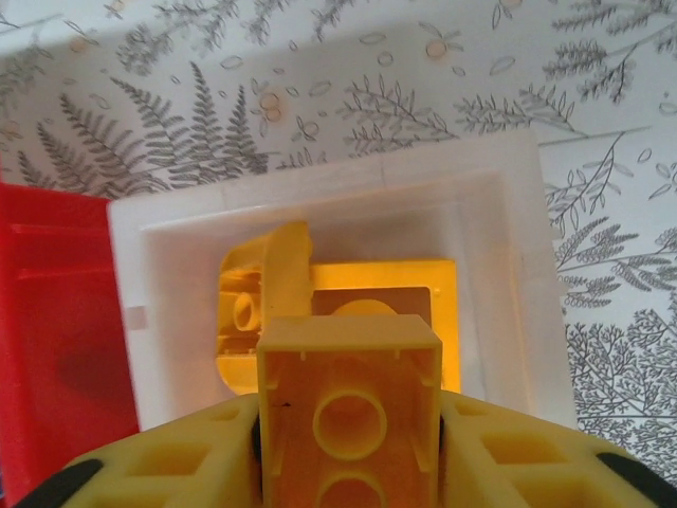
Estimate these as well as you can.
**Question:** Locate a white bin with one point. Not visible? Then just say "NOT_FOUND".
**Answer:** (318, 180)

